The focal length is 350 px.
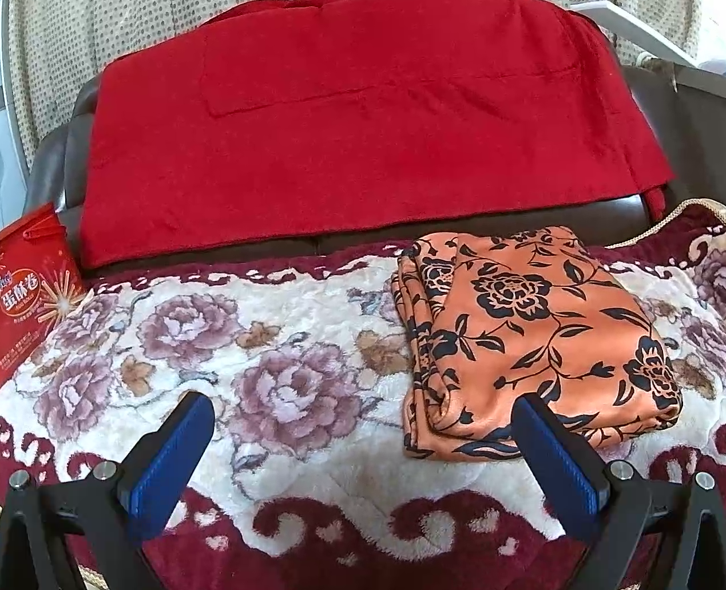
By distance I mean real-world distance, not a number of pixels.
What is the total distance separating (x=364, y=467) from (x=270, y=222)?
1.509ft

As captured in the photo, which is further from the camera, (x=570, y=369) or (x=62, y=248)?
(x=62, y=248)

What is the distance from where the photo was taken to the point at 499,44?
1.739ft

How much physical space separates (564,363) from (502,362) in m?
0.052

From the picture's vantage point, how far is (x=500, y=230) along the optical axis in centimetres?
56.7

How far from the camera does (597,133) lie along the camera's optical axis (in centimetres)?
52.6

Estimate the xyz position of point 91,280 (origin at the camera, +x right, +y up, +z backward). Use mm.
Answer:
(-581, 29, -592)

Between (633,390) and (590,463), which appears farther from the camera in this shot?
(633,390)

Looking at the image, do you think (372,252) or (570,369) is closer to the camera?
(570,369)

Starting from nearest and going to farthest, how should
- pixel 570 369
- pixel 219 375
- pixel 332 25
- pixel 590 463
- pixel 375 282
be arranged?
pixel 590 463, pixel 570 369, pixel 219 375, pixel 375 282, pixel 332 25

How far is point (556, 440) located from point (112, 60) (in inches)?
47.69

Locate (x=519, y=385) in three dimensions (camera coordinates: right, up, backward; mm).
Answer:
(109, -64, -224)

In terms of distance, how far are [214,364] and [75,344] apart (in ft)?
0.849

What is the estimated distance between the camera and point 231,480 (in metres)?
0.254

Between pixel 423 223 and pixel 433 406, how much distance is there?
1.351 feet

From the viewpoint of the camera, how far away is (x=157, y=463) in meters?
0.073

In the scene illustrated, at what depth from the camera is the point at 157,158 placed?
589mm

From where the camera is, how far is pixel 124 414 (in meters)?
0.291

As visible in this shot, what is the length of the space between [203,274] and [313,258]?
7.12 inches

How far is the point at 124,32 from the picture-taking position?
2.058ft

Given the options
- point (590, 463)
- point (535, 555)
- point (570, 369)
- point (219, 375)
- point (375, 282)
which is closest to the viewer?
point (590, 463)

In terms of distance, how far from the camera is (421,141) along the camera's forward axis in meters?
0.566

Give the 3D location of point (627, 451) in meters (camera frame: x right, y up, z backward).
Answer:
(0.222, -0.132, -0.213)
